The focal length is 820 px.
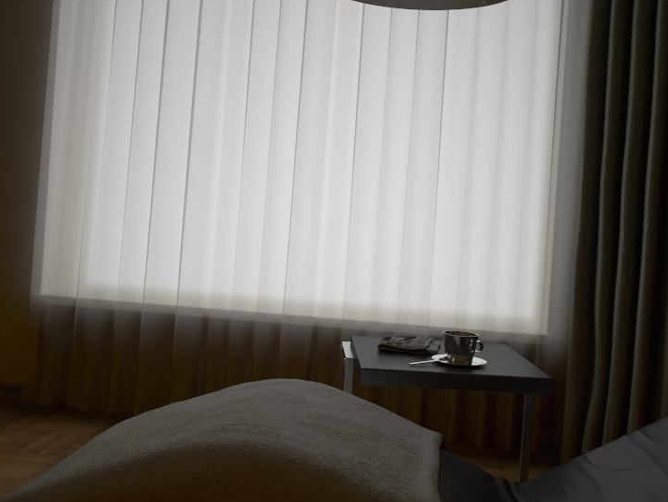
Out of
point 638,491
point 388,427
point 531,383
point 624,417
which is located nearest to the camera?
point 638,491

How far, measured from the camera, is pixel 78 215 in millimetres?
3377

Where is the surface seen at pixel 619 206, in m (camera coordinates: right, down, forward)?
(1.02, -0.16, 2.92)

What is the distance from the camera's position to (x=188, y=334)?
329 centimetres

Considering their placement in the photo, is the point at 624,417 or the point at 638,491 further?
the point at 624,417

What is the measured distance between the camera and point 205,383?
10.9ft

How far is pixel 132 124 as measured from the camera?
10.7ft

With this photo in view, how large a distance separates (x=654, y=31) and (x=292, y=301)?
1.66 metres

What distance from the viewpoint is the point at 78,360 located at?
337cm

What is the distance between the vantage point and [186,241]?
327cm

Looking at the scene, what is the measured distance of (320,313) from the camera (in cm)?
327

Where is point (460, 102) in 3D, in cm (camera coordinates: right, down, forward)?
(49, -58, 315)

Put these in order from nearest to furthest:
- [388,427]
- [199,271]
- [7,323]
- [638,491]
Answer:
[638,491]
[388,427]
[199,271]
[7,323]

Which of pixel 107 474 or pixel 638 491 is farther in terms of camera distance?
pixel 638 491

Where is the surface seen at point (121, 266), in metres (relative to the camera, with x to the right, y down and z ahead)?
(-0.85, 0.06, 3.30)

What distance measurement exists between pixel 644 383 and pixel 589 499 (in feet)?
4.01

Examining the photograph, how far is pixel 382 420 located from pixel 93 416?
6.41ft

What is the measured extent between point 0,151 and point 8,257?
1.46 ft

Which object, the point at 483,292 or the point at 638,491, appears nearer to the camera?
the point at 638,491

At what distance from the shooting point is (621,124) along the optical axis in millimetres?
2893

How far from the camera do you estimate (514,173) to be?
10.3 feet

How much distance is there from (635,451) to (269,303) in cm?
176

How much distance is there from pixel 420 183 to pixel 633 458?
1.62 m
